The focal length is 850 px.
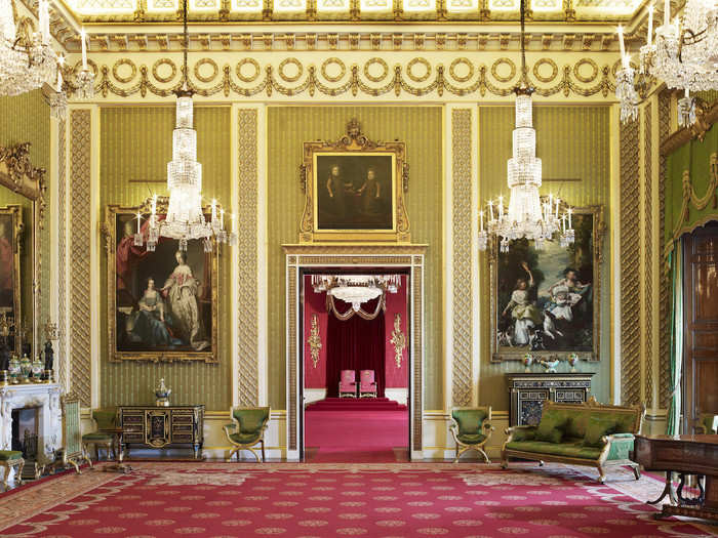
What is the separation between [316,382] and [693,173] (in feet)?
43.7

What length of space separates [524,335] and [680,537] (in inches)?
210

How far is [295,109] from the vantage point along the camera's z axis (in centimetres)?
1252

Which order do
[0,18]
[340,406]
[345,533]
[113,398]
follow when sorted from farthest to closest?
[340,406], [113,398], [345,533], [0,18]

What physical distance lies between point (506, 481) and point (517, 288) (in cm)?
325

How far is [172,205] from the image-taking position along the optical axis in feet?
31.1

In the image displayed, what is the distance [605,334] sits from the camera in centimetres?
1231

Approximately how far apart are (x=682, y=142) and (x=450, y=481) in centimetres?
520

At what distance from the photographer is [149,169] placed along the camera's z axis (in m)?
12.4

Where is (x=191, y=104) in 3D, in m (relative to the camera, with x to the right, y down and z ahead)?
(-1.84, -1.81, 9.34)

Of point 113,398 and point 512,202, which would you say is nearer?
point 512,202

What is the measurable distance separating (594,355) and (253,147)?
577cm

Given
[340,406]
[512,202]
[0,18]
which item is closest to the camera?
[0,18]

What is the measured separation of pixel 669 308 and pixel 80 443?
323 inches

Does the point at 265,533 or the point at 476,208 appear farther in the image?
the point at 476,208

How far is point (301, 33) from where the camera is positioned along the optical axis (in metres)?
12.1

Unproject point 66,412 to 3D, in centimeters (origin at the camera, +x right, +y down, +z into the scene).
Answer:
(-384, 188, 1114)

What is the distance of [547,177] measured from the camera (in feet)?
40.8

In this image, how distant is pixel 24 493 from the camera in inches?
360

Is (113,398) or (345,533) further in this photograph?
(113,398)

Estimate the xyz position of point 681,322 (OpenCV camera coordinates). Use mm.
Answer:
(4206, 695, 11086)

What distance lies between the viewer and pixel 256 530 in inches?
289

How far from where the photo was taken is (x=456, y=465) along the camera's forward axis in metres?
11.3
